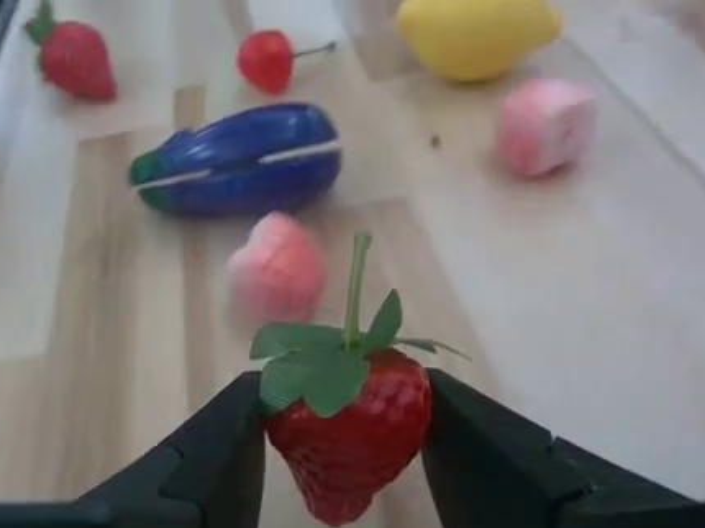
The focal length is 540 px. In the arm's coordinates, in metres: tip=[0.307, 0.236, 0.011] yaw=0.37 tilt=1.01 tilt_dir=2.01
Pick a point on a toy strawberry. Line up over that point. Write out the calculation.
Toy strawberry: at (348, 430)
Going straight down, the gripper lands at: (342, 388)
Error right in the picture ≈ 0.001 m
Error up in the picture ≈ -0.015 m
Picture right, in the arm's axes = (cos(yaw), sin(yaw)) = (cos(0.37), sin(0.37)) = (0.932, 0.362)
Picture up, in the arm's axes = (-sin(yaw), cos(yaw)) = (-0.362, 0.932)
Move = error right · picture right + error up · picture up = 0.001 · (0.932, 0.362) + (-0.015) · (-0.362, 0.932) = (0.006, -0.014) m
Target = tip + move = (0.307, 0.236) + (0.006, -0.014) = (0.313, 0.222) m
Distance to move = √(0.006² + (-0.014)²) = 0.015 m
Lined up before the move (within 0.02 m)? 0.015 < 0.02, so yes
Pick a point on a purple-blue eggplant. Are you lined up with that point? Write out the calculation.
Purple-blue eggplant: at (236, 159)
Going straight down, the gripper lands at: (342, 388)
Error right in the picture ≈ -0.028 m
Error up in the picture ≈ 0.087 m
Picture right, in the arm's axes = (cos(yaw), sin(yaw)) = (cos(0.37), sin(0.37)) = (0.932, 0.362)
Picture up, in the arm's axes = (-sin(yaw), cos(yaw)) = (-0.362, 0.932)
Move = error right · picture right + error up · picture up = -0.028 · (0.932, 0.362) + 0.087 · (-0.362, 0.932) = (-0.058, 0.071) m
Target = tip + move = (0.307, 0.236) + (-0.058, 0.071) = (0.249, 0.307) m
Distance to move = √((-0.058)² + 0.071²) = 0.092 m
Lined up (within 0.02 m)? 0.092 ≥ 0.02, so no
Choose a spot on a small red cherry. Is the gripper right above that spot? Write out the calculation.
Small red cherry: at (266, 59)
Going straight down, the gripper lands at: (342, 388)
Error right in the picture ≈ -0.023 m
Error up in the picture ≈ 0.162 m
Picture right, in the arm's axes = (cos(yaw), sin(yaw)) = (cos(0.37), sin(0.37)) = (0.932, 0.362)
Picture up, in the arm's axes = (-sin(yaw), cos(yaw)) = (-0.362, 0.932)
Move = error right · picture right + error up · picture up = -0.023 · (0.932, 0.362) + 0.162 · (-0.362, 0.932) = (-0.080, 0.143) m
Target = tip + move = (0.307, 0.236) + (-0.080, 0.143) = (0.227, 0.379) m
Distance to move = √((-0.080)² + 0.143²) = 0.164 m
Lined up (within 0.02 m)? 0.164 ≥ 0.02, so no
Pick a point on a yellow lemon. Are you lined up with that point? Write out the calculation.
Yellow lemon: at (476, 33)
Going straight down, the gripper lands at: (342, 388)
Error right in the picture ≈ 0.059 m
Error up in the picture ≈ 0.148 m
Picture right, in the arm's axes = (cos(yaw), sin(yaw)) = (cos(0.37), sin(0.37)) = (0.932, 0.362)
Picture up, in the arm's axes = (-sin(yaw), cos(yaw)) = (-0.362, 0.932)
Move = error right · picture right + error up · picture up = 0.059 · (0.932, 0.362) + 0.148 · (-0.362, 0.932) = (0.001, 0.159) m
Target = tip + move = (0.307, 0.236) + (0.001, 0.159) = (0.308, 0.395) m
Distance to move = √(0.001² + 0.159²) = 0.159 m
Lined up (within 0.02 m)? 0.159 ≥ 0.02, so no
